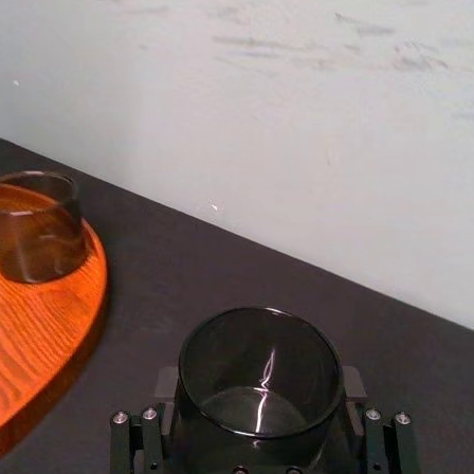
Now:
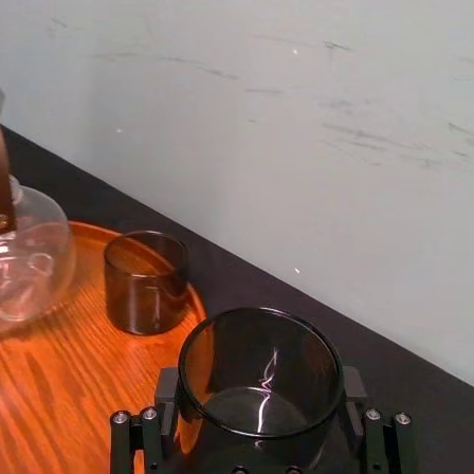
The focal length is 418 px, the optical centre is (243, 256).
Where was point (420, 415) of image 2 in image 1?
[337, 330]
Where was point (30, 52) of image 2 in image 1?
out of view
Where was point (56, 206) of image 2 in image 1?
out of view
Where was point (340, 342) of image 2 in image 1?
[257, 271]
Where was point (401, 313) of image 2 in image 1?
[319, 235]
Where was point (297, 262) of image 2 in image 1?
[213, 198]
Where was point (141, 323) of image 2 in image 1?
[30, 269]
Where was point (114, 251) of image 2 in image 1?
out of view
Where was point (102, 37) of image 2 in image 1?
out of view
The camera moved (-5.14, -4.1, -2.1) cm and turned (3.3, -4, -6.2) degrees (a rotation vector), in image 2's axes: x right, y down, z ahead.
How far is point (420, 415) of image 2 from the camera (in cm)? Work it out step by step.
In image 1: (337, 330)
Lens distortion: small
Corrected for the turn = (337, 330) rotated by (-3.3, 4, 6.2) degrees = (359, 368)
Disparity in x = 359 - 420 = -61 px
Pixels from centre = 359 - 243 = 116 px
Depth = (focal length * move right - pixels from centre * move ahead) / disparity = (418 * (-5.14) - 116 * (-2.1)) / (-61) = (-2148.52 - (-243.6)) / (-61) = -1904.92 / (-61) = 31.2 cm
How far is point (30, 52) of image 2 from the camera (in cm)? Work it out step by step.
In image 1: out of view, so can't triangulate
Depth: about 61.7 cm
